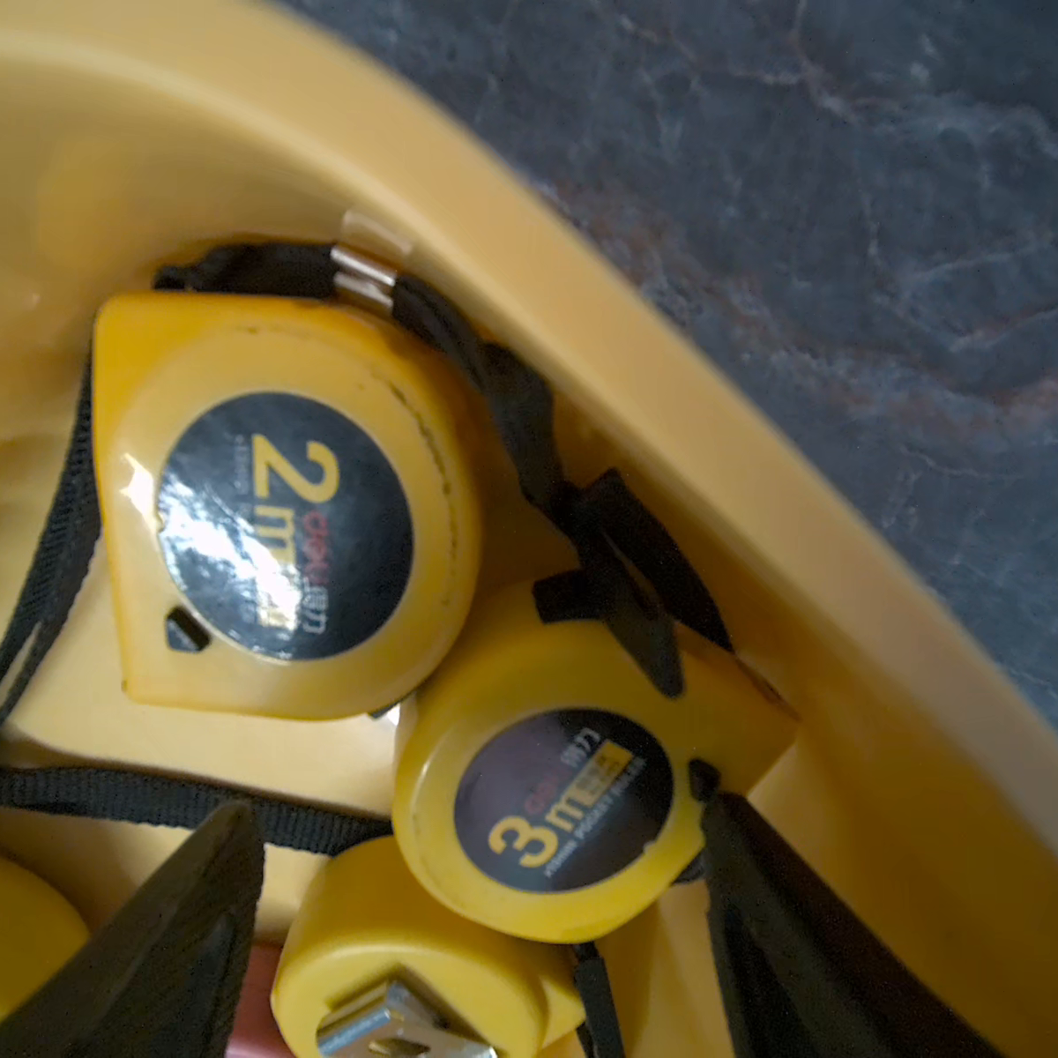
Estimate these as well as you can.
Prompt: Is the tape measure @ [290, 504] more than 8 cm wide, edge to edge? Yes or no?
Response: no

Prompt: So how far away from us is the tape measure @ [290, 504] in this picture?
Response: 3.0 in

